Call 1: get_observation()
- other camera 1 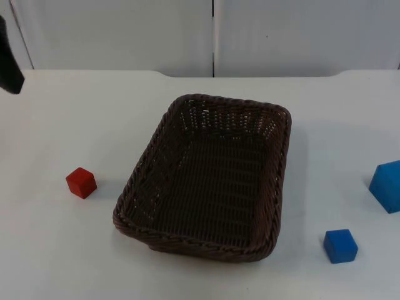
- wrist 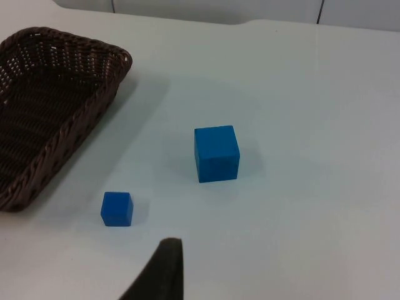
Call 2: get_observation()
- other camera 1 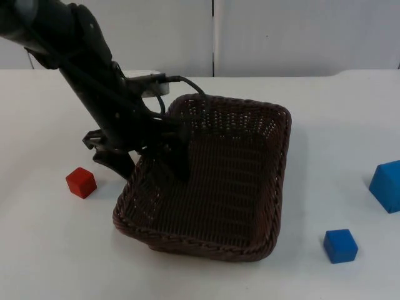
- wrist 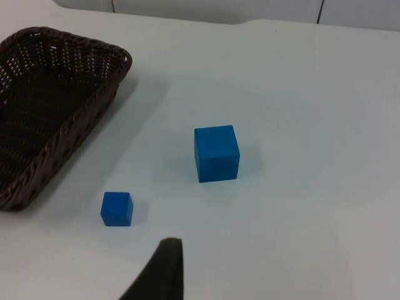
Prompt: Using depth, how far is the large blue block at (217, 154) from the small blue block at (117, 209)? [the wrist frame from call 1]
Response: ~5.1 inches

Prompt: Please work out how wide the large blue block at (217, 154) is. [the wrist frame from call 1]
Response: ~2.1 inches

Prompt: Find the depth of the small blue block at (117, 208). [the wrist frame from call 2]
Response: ~16.7 inches

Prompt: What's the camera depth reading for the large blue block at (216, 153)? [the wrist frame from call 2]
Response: ~17.7 inches

